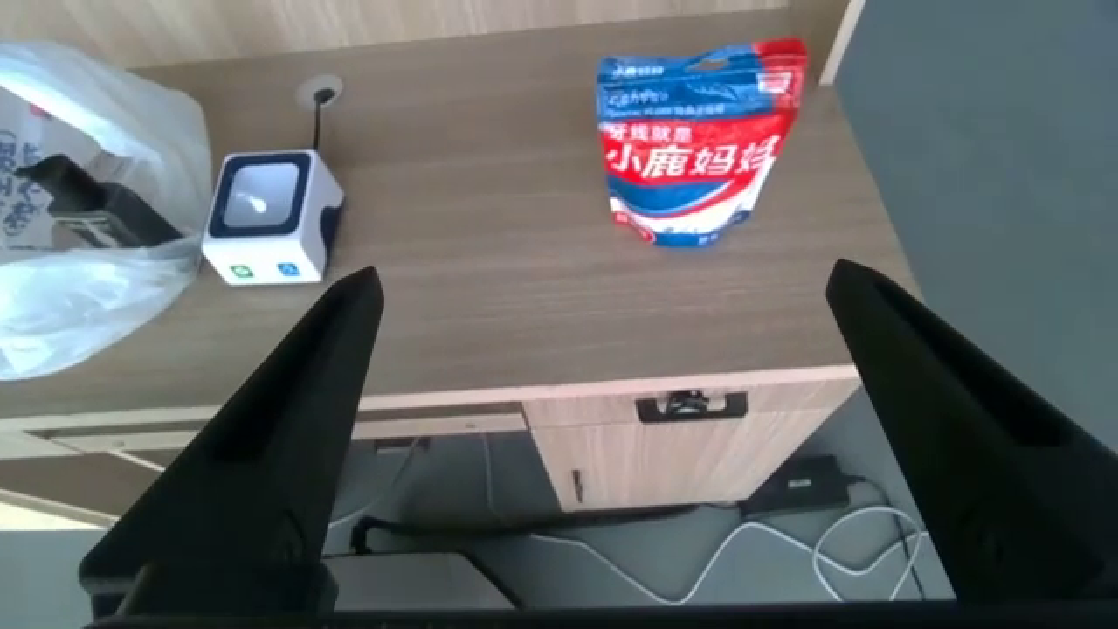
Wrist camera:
1. the pouch at (694,144) broader than 0.31 metres
(yes/no)
No
2. Report the depth value at the pouch at (694,144).
Approx. 0.439 metres
